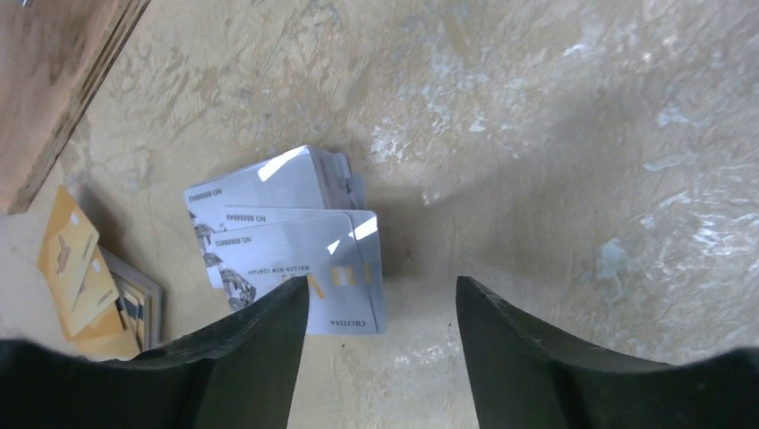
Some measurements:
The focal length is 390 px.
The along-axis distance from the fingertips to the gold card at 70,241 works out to 0.093 m.
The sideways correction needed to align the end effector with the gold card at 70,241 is 0.222 m to the left.
